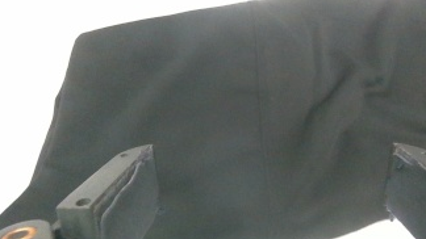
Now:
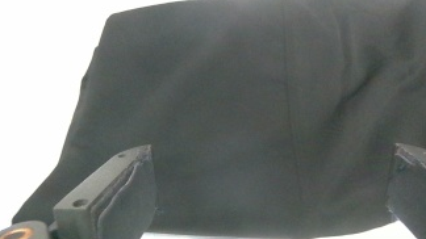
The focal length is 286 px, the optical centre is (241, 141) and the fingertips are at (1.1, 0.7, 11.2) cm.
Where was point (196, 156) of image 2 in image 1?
[173, 166]
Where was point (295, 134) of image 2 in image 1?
[265, 142]
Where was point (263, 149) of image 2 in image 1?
[236, 157]
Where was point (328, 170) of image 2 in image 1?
[299, 177]
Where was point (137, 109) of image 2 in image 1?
[112, 124]
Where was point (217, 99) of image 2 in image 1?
[192, 109]
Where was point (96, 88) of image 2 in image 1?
[71, 104]
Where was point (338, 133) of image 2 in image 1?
[309, 140]
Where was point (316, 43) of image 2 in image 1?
[287, 54]
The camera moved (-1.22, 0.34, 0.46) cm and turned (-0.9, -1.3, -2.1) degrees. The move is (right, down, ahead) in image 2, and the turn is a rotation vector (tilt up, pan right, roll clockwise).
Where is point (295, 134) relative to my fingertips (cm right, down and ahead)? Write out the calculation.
Same point in image 1: (265, 142)
Lens distortion: small
Without the rotation = (265, 142) rotated by (0.9, 1.3, 2.1) degrees = (272, 139)
Disparity in x = 272 - 295 = -23 px
Pixels from centre = 272 - 241 = 31 px
Depth = (focal length * move right - pixels from centre * move ahead) / disparity = (286 * (-1.22) - 31 * 0.46) / (-23) = (-348.92 - 14.26) / (-23) = -363.18 / (-23) = 15.8 cm
Right of the camera = (x - centre x) * depth / focal length = (295 - 241) * 15.8 / 286 = 3.0 cm
Down from the camera = (y - centre y) * depth / focal length = (134 - 141) * 15.8 / 286 = -0.4 cm
From the fingertips = (right, down, depth) - fingertips = (3.0, -0.4, 15.8) - (1.1, 0.7, 11.2) = (1.9, -1.1, 4.6) cm
Between the fingers? no
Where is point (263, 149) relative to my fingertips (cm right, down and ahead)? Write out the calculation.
Same point in image 1: (236, 157)
Lens distortion: small
Without the rotation = (236, 157) rotated by (0.9, 1.3, 2.1) degrees = (242, 152)
Disparity in x = 242 - 263 = -21 px
Pixels from centre = 242 - 241 = 1 px
Depth = (focal length * move right - pixels from centre * move ahead) / disparity = (286 * (-1.22) - 1 * 0.46) / (-21) = (-348.92 - 0.46) / (-21) = -349.38 / (-21) = 16.6 cm
Right of the camera = (x - centre x) * depth / focal length = (263 - 241) * 16.6 / 286 = 1.3 cm
Down from the camera = (y - centre y) * depth / focal length = (149 - 141) * 16.6 / 286 = 0.5 cm
From the fingertips = (right, down, depth) - fingertips = (1.3, 0.5, 16.6) - (1.1, 0.7, 11.2) = (0.2, -0.2, 5.4) cm
Between the fingers? no
